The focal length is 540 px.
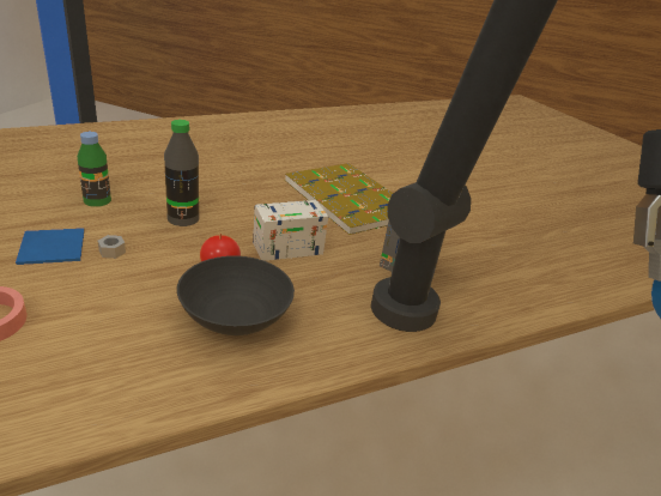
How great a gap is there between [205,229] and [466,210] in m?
0.468

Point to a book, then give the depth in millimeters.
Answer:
(345, 195), 1118 millimeters

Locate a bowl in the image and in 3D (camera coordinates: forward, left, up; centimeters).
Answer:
(235,294), at (81.3, 14.5, -7.0)

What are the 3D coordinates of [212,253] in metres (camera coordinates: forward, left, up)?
(0.823, 0.182, -0.008)

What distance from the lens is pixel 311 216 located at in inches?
35.47

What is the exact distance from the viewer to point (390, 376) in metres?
0.727

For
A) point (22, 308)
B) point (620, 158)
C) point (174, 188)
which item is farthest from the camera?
point (620, 158)

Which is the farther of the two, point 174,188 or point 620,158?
point 620,158

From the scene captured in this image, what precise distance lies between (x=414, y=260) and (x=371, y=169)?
56.8 centimetres

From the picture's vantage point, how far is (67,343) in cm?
68.8

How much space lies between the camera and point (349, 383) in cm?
69.6

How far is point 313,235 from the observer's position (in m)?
0.918

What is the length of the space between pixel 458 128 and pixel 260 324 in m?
0.338

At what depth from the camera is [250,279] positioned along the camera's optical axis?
821 mm

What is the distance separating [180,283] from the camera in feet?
2.447

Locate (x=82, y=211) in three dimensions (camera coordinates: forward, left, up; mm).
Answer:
(974, 461, 68)

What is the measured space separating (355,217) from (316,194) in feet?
0.361

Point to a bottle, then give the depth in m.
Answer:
[94,171], 0.958 m

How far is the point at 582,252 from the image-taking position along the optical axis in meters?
1.067
